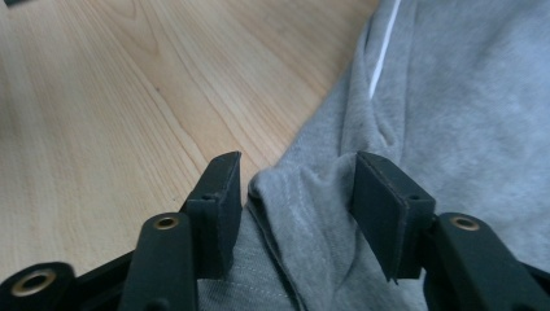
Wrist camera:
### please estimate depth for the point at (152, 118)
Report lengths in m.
I'd estimate 0.143 m.

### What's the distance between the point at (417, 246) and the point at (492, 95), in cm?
About 8.8 cm.

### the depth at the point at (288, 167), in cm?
It's roughly 10.4 cm from the lens.

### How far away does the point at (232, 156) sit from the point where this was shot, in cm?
I'd estimate 9.6 cm.

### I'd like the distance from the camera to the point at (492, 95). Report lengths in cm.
That's 11.7 cm.

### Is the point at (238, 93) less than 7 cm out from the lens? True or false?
False

